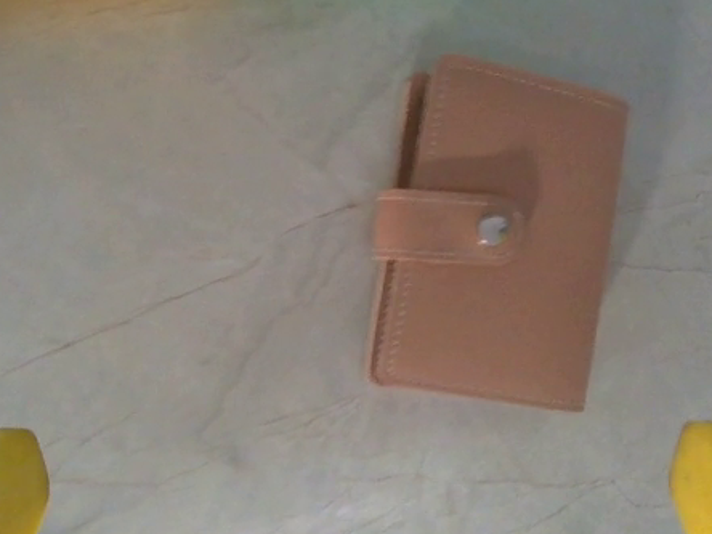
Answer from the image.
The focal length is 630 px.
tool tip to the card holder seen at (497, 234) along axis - 4.1 inches
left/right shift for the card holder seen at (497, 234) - right: 1.7 inches
